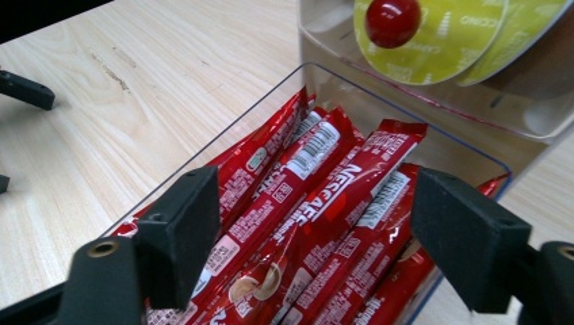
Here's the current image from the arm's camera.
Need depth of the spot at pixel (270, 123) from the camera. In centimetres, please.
15
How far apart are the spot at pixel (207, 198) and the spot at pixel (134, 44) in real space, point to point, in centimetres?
34
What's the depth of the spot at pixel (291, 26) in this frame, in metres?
0.35
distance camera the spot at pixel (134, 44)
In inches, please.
14
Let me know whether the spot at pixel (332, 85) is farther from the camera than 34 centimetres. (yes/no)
no
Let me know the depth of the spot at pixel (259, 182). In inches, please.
6
